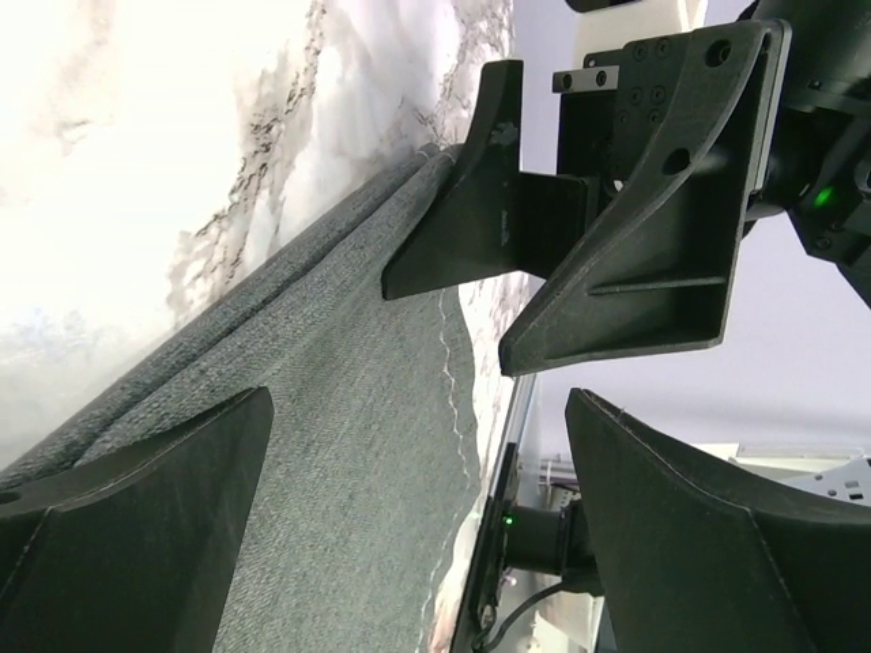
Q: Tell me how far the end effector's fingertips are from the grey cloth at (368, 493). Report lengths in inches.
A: 4.1 in.
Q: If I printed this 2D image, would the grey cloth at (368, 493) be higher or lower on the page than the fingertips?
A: Lower.
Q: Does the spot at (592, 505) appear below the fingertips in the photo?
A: Yes.
